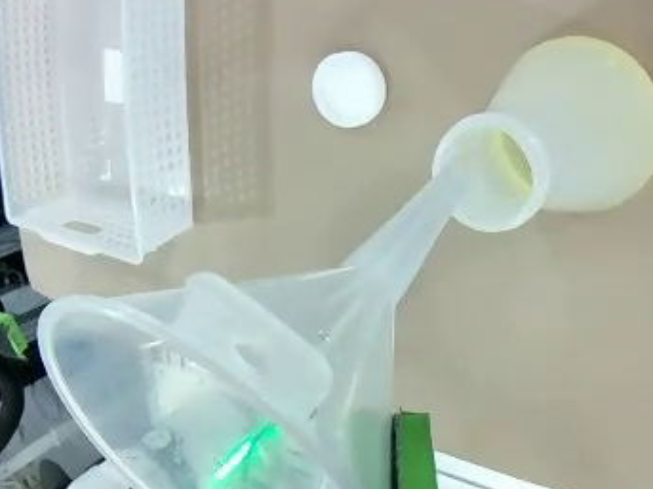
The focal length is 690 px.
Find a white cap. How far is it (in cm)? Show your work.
Location: (349, 80)
Edges: (349, 52), (349, 126)
Size in the image = 126 − 52 = 74 px
Real size ≈ 5.2 cm
Distance = focal length × real size / size in the image = 690 × 5.2 / 74 = 48.5 cm
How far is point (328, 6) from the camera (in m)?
0.460
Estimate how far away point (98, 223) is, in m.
0.606
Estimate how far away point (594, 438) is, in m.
0.463
